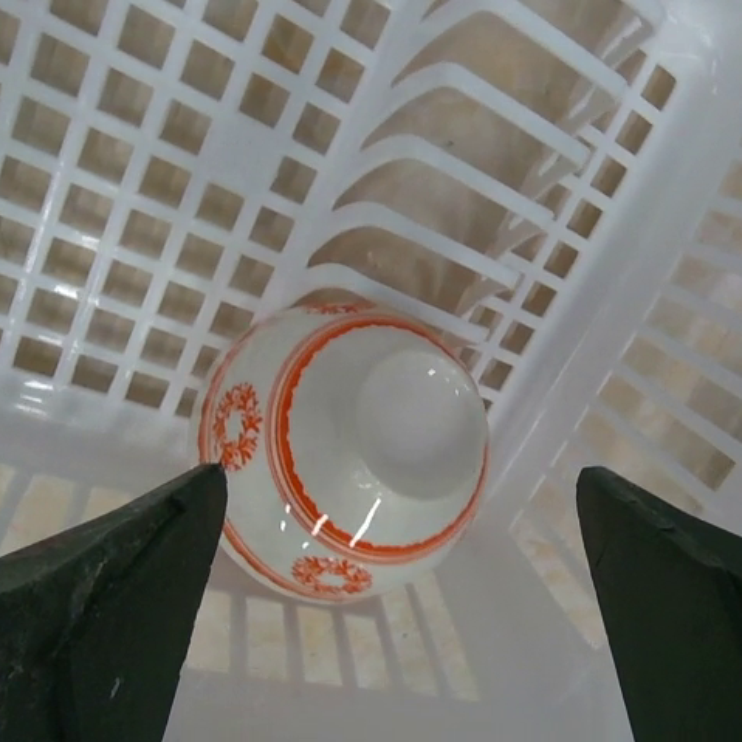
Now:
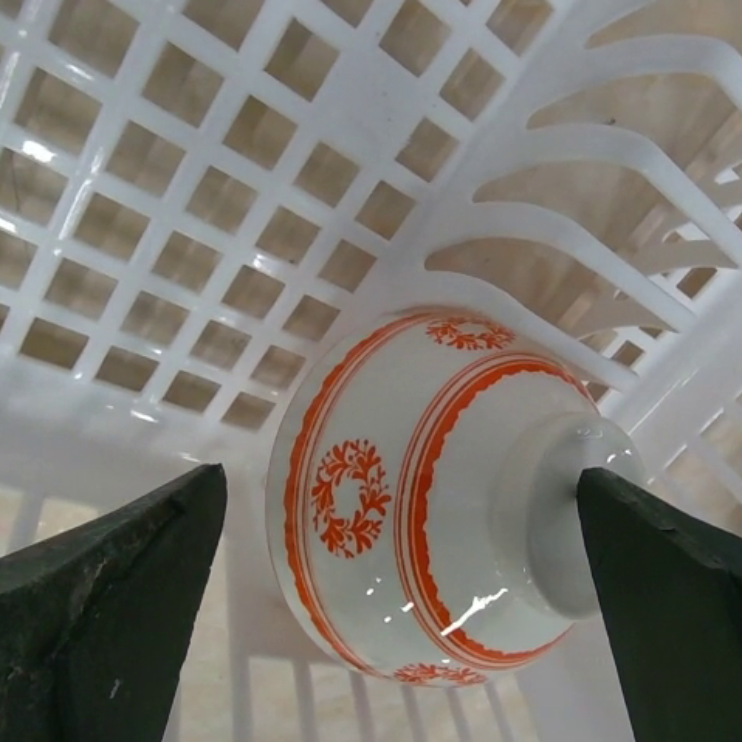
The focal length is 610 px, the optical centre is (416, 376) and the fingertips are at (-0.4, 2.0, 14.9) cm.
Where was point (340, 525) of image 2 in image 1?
[230, 447]
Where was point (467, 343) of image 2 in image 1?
[329, 310]
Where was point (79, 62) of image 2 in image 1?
[33, 148]
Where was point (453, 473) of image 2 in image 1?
[308, 396]
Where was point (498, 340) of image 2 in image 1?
[357, 308]
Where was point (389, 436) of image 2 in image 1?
[262, 376]
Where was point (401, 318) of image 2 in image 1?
[292, 307]
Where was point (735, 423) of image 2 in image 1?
[624, 382]
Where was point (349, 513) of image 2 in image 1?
[235, 436]
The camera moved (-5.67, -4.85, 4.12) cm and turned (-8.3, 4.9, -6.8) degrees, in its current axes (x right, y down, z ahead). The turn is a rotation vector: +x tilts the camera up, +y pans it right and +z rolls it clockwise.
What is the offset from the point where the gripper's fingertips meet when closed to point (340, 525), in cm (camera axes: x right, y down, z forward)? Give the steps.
Match in image 1: (230, 447)
Lens distortion: small
Corrected for the turn = (230, 447) rotated by (8.3, -4.9, 6.8) degrees = (170, 333)
Parallax in y = 333 − 525 = -192 px
Pixels from centre = 333 − 376 = -43 px
Depth = (focal length × move down − pixels from centre × move ahead) ÷ parallax = (610 × (-4.85) − (-43) × 4.12) ÷ (-192) = (-2958.5 − (-177.16)) ÷ (-192) = -2781.34 ÷ (-192) = 14.5 cm
Right of the camera = (x − centre x) × depth ÷ focal length = (340 − 416) × 14.5 ÷ 610 = -1.8 cm
Down from the camera = (y − centre y) × depth ÷ focal length = (525 − 376) × 14.5 ÷ 610 = 3.5 cm
From the fingertips = (right, down, depth) − fingertips = (-1.8, 3.5, 14.5) − (-0.4, 2.0, 14.9) = (-1.4, 1.5, -0.4) cm
Between the fingers? yes
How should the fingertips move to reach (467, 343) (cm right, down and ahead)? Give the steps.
Match in image 1: (329, 310)
Lens distortion: small
Corrected for the turn = (329, 310) rotated by (8.3, -4.9, 6.8) degrees = (286, 203)
Parallax in x = 286 − 467 = -181 px
Pixels from centre = 286 − 416 = -130 px
Depth = (focal length × move right − pixels from centre × move ahead) ÷ parallax = (610 × (-5.67) − (-130) × 4.12) ÷ (-181) = (-3458.7 − (-535.6)) ÷ (-181) = -2923.1 ÷ (-181) = 16.1 cm
Right of the camera = (x − centre x) × depth ÷ focal length = (467 − 416) × 16.1 ÷ 610 = 1.3 cm
Down from the camera = (y − centre y) × depth ÷ focal length = (343 − 376) × 16.1 ÷ 610 = -0.9 cm
From the fingertips = (right, down, depth) − fingertips = (1.3, -0.9, 16.1) − (-0.4, 2.0, 14.9) = (1.7, -2.9, 1.2) cm
Between the fingers? no
